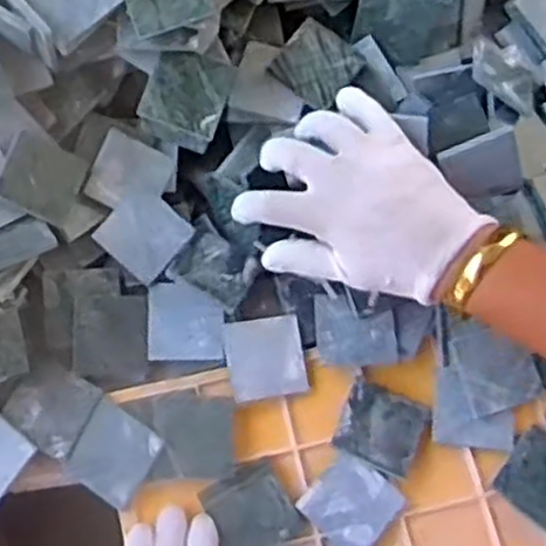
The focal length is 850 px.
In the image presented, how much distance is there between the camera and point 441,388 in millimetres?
542

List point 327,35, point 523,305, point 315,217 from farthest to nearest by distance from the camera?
point 327,35
point 315,217
point 523,305

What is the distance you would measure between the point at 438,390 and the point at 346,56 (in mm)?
224

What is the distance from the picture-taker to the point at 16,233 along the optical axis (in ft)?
1.690

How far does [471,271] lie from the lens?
0.488 meters

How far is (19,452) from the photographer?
524 millimetres

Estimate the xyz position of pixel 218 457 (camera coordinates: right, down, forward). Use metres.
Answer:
(-0.033, 0.111, 0.520)

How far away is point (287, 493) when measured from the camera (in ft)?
1.718

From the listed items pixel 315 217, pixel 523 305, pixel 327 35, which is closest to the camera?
pixel 523 305

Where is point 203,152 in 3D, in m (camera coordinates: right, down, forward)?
(-0.048, -0.083, 0.581)

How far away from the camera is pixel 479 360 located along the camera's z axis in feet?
1.771

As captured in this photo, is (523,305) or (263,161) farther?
(263,161)

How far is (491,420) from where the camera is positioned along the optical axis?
0.538m

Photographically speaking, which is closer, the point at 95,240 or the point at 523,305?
the point at 523,305

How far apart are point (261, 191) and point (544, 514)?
0.256 metres

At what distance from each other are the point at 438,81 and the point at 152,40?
20.0 cm

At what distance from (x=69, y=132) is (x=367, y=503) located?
29.6 centimetres

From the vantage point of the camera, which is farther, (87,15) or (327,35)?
(327,35)

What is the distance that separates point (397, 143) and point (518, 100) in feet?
0.354

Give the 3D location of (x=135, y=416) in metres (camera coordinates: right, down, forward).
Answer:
(-0.085, 0.088, 0.528)

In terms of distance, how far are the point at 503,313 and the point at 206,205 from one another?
21.8cm

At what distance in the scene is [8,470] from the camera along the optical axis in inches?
20.55

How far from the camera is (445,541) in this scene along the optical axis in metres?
0.526
